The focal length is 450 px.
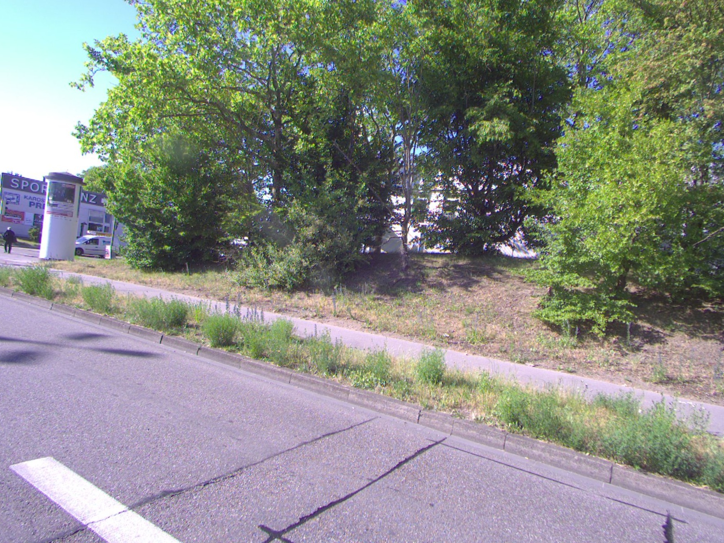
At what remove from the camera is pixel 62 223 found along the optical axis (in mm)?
21381

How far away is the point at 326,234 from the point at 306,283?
1.65 metres

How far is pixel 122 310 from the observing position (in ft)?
31.5

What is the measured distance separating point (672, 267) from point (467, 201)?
7.57 metres

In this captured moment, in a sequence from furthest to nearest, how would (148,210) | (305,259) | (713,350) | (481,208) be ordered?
(148,210)
(481,208)
(305,259)
(713,350)

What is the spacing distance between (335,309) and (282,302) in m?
2.26

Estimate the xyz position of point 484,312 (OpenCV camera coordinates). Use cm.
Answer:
(311, 101, 1120)

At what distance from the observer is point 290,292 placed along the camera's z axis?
14.0 m

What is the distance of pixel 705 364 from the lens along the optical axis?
786 centimetres

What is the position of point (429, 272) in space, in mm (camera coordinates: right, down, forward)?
(2108, 23, 13962)

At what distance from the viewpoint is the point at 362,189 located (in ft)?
52.0

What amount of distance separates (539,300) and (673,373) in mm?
3726

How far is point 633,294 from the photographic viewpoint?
11009 millimetres

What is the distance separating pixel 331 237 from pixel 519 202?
6.00m

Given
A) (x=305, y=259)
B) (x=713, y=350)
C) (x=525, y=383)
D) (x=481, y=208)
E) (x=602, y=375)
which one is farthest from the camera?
(x=481, y=208)

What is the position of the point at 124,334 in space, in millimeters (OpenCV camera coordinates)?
(-4443, 1128, 8447)

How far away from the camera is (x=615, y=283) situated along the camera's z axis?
33.8ft

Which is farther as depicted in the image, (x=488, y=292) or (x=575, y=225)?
(x=488, y=292)

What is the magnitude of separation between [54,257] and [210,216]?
9768 millimetres

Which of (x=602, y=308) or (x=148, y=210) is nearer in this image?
(x=602, y=308)

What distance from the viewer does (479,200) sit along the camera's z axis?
50.5 feet

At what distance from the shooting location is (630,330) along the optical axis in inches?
378

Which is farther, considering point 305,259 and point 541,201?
point 305,259
